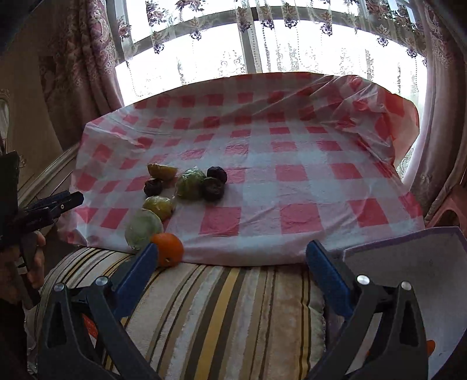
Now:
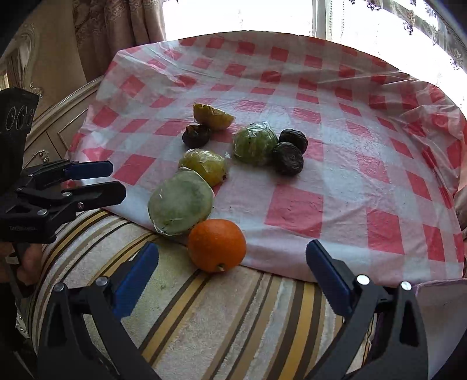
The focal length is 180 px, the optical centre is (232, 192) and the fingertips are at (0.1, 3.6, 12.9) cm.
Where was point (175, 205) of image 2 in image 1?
[139, 231]
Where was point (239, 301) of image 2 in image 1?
[180, 280]
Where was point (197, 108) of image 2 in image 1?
[149, 167]
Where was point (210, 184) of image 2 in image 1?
[160, 216]
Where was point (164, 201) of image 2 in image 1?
[133, 230]
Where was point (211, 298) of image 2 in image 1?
[162, 279]
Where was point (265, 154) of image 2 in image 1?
[196, 189]
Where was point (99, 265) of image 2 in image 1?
[98, 275]
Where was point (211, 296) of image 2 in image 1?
[162, 278]
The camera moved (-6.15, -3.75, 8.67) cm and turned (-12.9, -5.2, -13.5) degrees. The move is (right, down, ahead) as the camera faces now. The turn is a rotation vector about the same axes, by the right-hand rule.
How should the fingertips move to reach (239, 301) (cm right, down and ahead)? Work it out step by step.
Match in image 1: (180, 280)
Lens distortion: large, but it mostly cancels out here
Corrected for the turn = (180, 280) rotated by (12.9, 5.2, 13.5) degrees = (187, 222)
Disparity in y = 222 − 301 = -79 px
Pixels from centre = 222 − 192 = 30 px
Depth = (focal length × move down − pixels from centre × move ahead) / disparity = (180 × (-3.75) − 30 × 8.67) / (-79) = (-675 − 260.1) / (-79) = -935.1 / (-79) = 11.8 cm
Right of the camera ≈ 0.5 cm
Down from the camera ≈ 8.3 cm
Offset = (right, down, depth) − fingertips = (0.5, 8.3, 11.8) − (0.1, 3.6, 12.9) = (0.4, 4.7, -1.1) cm
Between the fingers? no
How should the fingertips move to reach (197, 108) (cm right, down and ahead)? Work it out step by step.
Match in image 1: (149, 167)
Lens distortion: too large to triangulate
Depth ≈ 23.7 cm
Right of the camera ≈ -5.2 cm
Down from the camera ≈ -12.1 cm
Offset = (right, down, depth) − fingertips = (-5.2, -12.1, 23.7) − (0.1, 3.6, 12.9) = (-5.3, -15.7, 10.8) cm
Between the fingers? no
